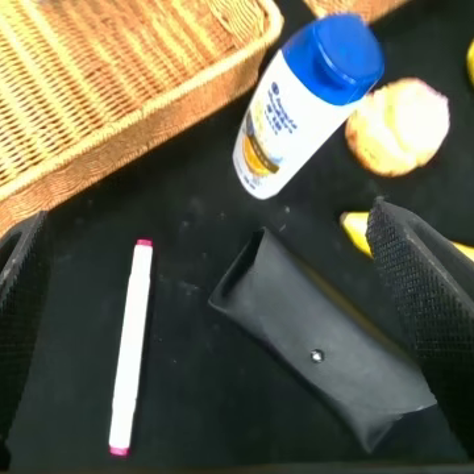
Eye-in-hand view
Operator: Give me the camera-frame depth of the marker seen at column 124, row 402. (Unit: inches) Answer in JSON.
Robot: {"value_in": 11.8}
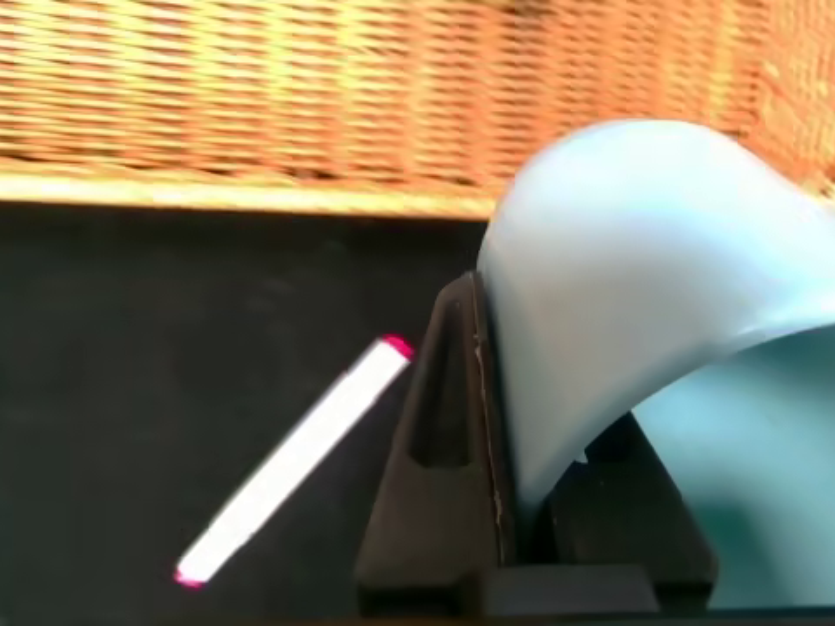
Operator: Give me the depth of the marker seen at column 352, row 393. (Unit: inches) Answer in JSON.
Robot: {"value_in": 10.4}
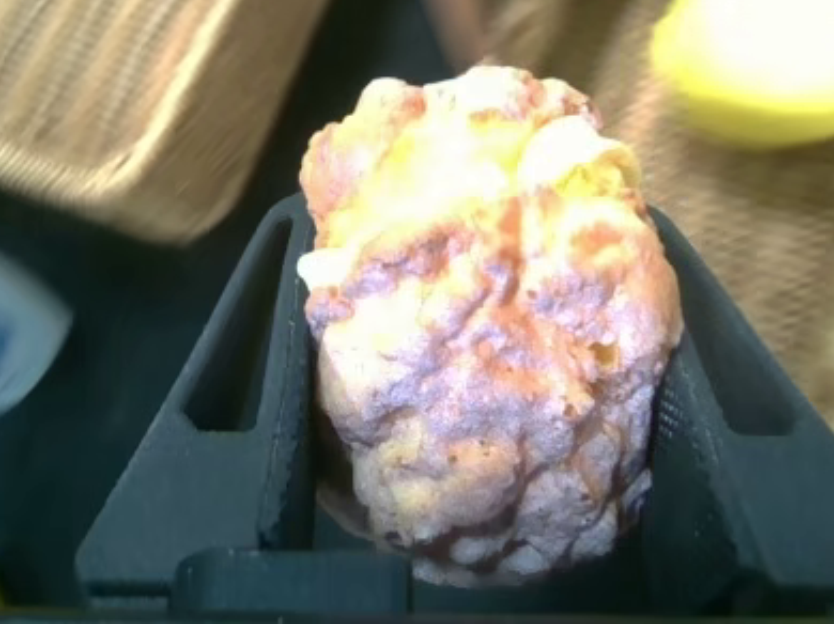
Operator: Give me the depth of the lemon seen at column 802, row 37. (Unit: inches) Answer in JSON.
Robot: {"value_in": 7.9}
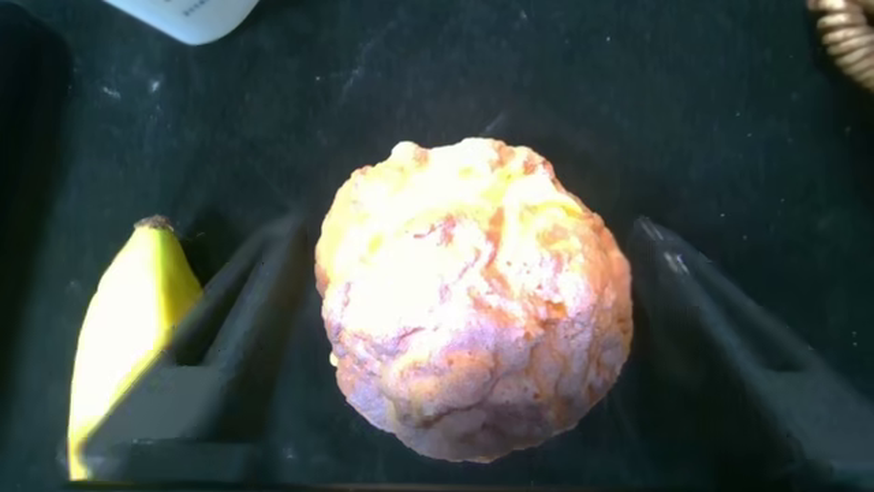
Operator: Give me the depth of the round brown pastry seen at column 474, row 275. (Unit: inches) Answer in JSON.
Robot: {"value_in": 3.3}
